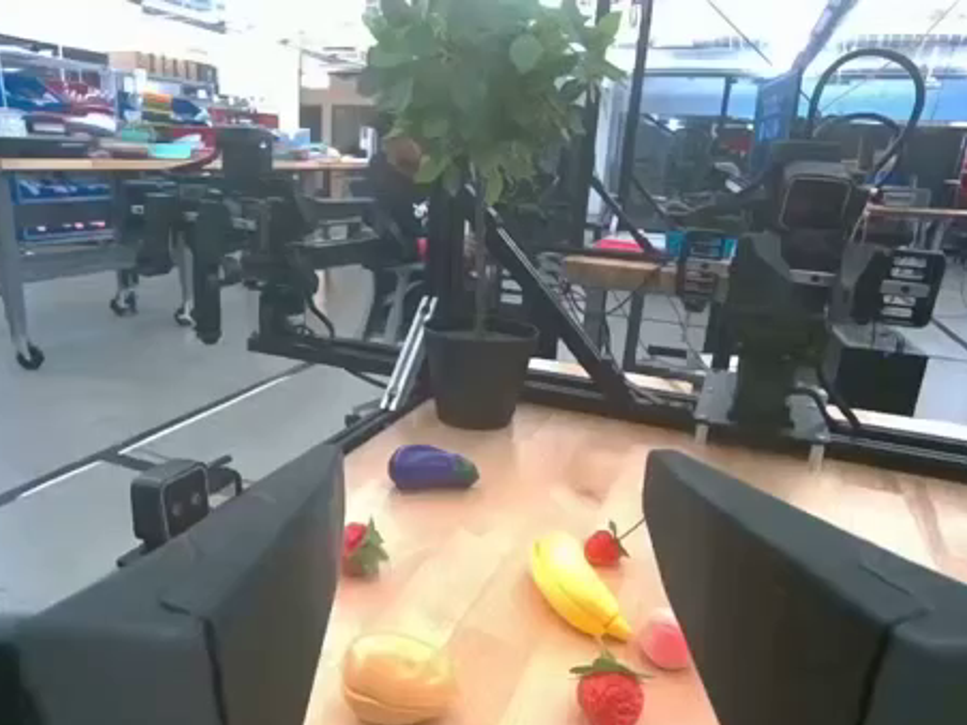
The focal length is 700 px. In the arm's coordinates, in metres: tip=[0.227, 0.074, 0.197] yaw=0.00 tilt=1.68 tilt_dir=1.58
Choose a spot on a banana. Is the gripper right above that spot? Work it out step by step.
Banana: pixel (574, 591)
Going straight down, the gripper lands: below the image
Error right in the image ~ 0.084 m
Error up in the image ~ 0.267 m
Image right, in the arm's axes = (cos(yaw), sin(yaw)) = (cos(0.00), sin(0.00)) = (1.000, 0.000)
Image up, in the arm's axes = (-sin(yaw), cos(yaw)) = (0.000, 1.000)
Move = error right * image right + error up * image up = 0.084 * (1.000, 0.000) + 0.267 * (0.000, 1.000) = (0.084, 0.267) m
New position = tip + move = (0.227, 0.074) + (0.084, 0.267) = (0.311, 0.341) m
Distance to move = sqrt(0.084**2 + 0.267**2) = 0.280 m
Lined up (within 0.02 m)? 0.280 >= 0.02, so no
